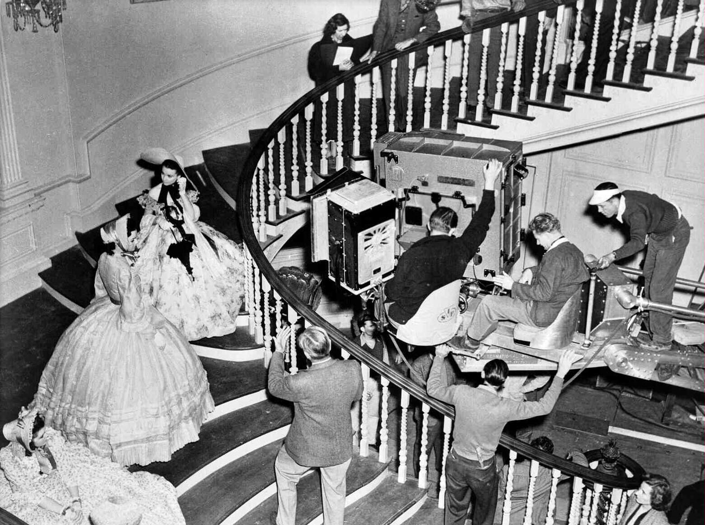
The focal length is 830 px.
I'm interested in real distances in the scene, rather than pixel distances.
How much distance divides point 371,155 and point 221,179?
138cm

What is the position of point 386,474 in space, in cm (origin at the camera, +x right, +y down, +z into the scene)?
(21, 132, 516)

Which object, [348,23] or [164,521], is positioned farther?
[348,23]

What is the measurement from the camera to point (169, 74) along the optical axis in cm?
742

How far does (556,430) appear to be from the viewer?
26.0 ft

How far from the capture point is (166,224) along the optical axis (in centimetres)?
554

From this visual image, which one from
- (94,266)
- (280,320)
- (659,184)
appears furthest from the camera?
(659,184)

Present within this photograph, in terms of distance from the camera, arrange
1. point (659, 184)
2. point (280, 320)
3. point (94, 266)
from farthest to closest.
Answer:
point (659, 184) > point (94, 266) > point (280, 320)

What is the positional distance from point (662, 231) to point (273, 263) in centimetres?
394

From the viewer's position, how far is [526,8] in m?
6.42

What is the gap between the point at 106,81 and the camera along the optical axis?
22.4 ft

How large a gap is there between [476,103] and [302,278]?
2.29 metres

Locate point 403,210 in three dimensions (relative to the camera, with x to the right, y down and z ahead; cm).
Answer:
(36, -37, 594)

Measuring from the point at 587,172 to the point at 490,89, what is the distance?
1.98 metres

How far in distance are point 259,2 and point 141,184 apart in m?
2.07

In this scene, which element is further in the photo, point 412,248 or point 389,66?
point 389,66

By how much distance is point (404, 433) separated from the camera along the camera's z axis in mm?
4871

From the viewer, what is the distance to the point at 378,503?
4977 mm

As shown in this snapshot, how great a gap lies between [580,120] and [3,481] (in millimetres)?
4909

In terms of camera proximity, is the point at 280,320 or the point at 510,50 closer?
the point at 280,320

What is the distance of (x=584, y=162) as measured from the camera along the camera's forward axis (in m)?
8.28

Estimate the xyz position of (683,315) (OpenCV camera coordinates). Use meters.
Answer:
(2.11, 0.34, 5.29)

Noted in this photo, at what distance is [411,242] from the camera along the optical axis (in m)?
5.75
